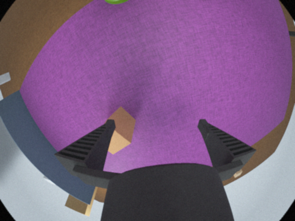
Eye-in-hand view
Q1. is pixel (132, 24) closer than 3 in to the camera
A1. No.

Q2. is the box near (121, 130) closer than 19 in to the camera
A2. Yes.

Q3. is pixel (46, 53) closer than 20 in to the camera
A3. Yes.

